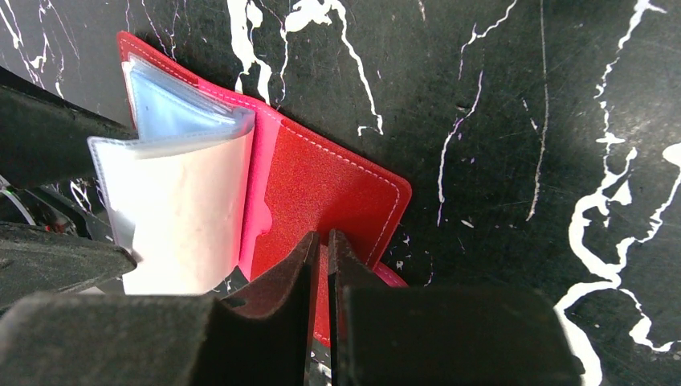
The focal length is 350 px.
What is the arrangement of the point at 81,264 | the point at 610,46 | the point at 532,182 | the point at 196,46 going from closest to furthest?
1. the point at 610,46
2. the point at 532,182
3. the point at 81,264
4. the point at 196,46

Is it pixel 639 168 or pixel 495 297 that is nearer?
pixel 495 297

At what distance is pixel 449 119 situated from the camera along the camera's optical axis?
10.8cm

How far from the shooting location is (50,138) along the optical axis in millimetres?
166

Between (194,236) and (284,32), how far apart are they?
88 mm

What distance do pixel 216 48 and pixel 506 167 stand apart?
4.79 inches

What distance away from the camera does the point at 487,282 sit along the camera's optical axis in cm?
12.7

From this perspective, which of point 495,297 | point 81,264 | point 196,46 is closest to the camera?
point 495,297

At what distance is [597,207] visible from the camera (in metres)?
0.097

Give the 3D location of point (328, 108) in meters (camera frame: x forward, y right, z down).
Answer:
(0.129, -0.005, -0.033)

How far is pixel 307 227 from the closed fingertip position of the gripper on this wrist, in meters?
0.011

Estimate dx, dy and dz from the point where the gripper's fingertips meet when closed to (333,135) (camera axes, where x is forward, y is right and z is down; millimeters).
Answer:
(-16, 5, -41)

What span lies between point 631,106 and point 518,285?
65 mm

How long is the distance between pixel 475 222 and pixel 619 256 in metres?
0.041

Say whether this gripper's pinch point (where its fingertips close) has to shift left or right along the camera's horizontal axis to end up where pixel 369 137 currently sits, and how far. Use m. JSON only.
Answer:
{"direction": "right", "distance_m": 0.018}

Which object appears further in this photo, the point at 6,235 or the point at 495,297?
the point at 6,235

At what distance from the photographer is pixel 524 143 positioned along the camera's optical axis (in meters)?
0.100

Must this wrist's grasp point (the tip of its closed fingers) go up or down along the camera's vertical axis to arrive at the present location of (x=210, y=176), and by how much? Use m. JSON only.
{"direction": "up", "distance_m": 0.026}

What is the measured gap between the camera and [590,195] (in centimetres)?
9.7

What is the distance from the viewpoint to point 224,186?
145 mm

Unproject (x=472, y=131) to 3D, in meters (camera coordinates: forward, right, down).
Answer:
(0.106, 0.040, -0.020)

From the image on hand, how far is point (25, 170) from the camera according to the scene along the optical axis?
0.567 feet

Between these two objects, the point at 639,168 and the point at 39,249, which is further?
the point at 39,249

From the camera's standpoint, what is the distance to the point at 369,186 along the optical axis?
0.434ft

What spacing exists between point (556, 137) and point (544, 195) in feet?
0.058

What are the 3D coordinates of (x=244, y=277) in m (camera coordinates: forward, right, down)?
(0.210, -0.058, 0.048)

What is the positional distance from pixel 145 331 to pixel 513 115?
0.101 metres
